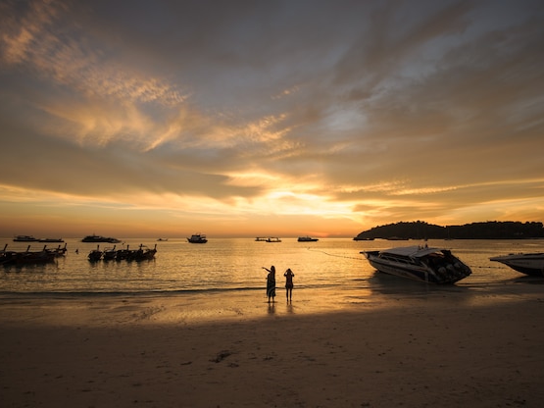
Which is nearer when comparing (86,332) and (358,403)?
(358,403)

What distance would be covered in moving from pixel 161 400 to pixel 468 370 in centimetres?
787

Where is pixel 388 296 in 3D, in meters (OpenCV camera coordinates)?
(8.29, 6.65, 23.75)

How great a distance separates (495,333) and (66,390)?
1413cm

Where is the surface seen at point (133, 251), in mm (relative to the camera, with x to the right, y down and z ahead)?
(-27422, 9562, 64793)

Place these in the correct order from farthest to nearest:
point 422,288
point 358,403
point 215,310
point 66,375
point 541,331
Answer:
1. point 422,288
2. point 215,310
3. point 541,331
4. point 66,375
5. point 358,403

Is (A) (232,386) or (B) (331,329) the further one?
(B) (331,329)

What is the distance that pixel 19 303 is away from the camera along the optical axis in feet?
69.6

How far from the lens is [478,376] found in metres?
8.54

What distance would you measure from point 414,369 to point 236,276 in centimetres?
3515

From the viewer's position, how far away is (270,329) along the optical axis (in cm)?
1378

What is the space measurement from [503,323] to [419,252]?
17.6 m

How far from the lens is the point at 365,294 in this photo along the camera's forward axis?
25.1 m

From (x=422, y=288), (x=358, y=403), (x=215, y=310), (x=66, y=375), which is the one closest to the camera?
(x=358, y=403)

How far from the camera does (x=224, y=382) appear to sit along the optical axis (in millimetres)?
8236

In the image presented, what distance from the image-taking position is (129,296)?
1005 inches

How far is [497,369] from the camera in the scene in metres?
8.99

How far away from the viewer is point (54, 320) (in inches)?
633

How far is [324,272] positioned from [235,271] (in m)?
13.2

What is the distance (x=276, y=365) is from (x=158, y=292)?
2146 centimetres

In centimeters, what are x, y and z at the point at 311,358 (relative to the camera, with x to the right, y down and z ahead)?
(117, 467, 998)

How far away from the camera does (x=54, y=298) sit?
24.2 metres

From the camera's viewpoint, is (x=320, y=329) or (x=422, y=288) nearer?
(x=320, y=329)
